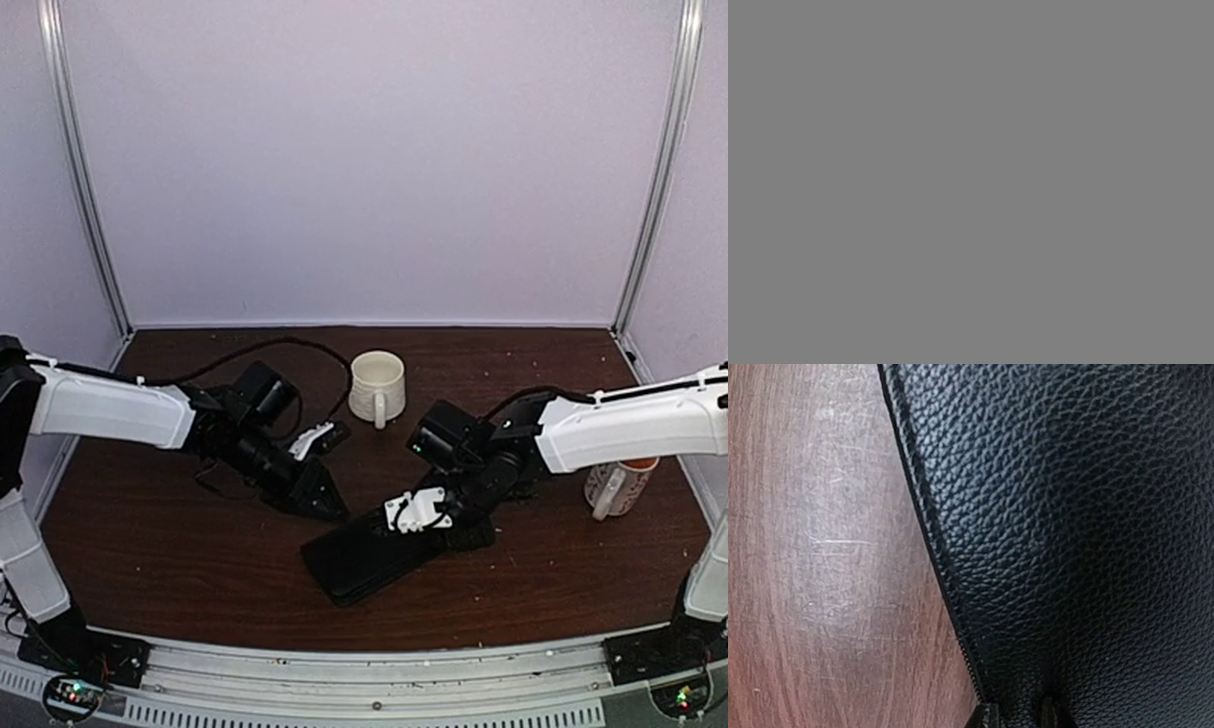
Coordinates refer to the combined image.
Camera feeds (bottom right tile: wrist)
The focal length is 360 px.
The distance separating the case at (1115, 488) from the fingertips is 7 centimeters.
